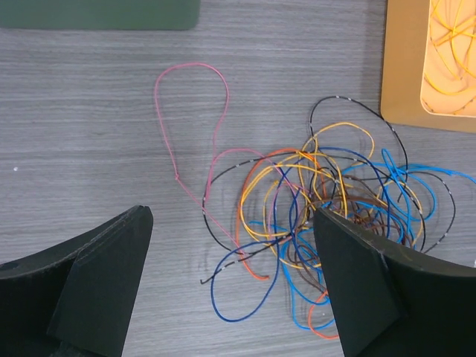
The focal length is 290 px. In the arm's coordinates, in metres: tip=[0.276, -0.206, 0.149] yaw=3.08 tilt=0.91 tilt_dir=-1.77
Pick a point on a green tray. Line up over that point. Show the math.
Green tray: pixel (18, 14)
Going straight down, the gripper lands at: (207, 202)
Gap right in the picture ≈ -0.158 m
Gap up in the picture ≈ 0.157 m
Picture right, in the arm's axes = (cos(yaw), sin(yaw)) = (cos(3.08), sin(3.08)) = (-0.998, 0.062)
Picture up, in the arm's axes = (-sin(yaw), cos(yaw)) = (-0.062, -0.998)
Move = gap right × picture right + gap up × picture up = -0.158 × (-0.998, 0.062) + 0.157 × (-0.062, -0.998) = (0.148, -0.166) m
Goal = tip + move = (0.276, -0.206) + (0.148, -0.166) = (0.424, -0.372) m
Length of the move = √(0.148² + (-0.166)²) = 0.222 m
Lined up before the move (within 0.02 m)? 0.222 ≥ 0.02, so no
